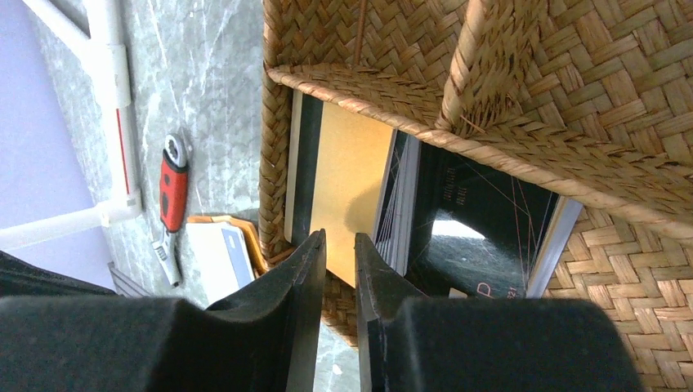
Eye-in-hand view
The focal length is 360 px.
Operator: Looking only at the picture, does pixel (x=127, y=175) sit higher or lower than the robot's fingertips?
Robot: higher
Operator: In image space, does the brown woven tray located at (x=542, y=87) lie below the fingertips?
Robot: no
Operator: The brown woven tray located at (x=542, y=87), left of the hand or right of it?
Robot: right
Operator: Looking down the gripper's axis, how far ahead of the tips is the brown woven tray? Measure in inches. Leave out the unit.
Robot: 1.3
